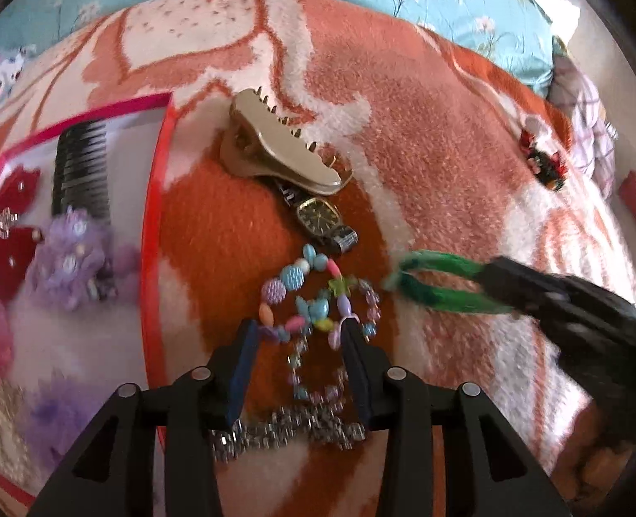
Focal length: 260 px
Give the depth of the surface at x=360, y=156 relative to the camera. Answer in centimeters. 20 cm.
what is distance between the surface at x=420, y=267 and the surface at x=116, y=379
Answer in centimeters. 18 cm.
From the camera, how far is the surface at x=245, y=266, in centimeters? 14 cm.
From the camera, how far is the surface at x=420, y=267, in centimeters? 14 cm.
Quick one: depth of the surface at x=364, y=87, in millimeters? 229 mm.
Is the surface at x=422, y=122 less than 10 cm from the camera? No.
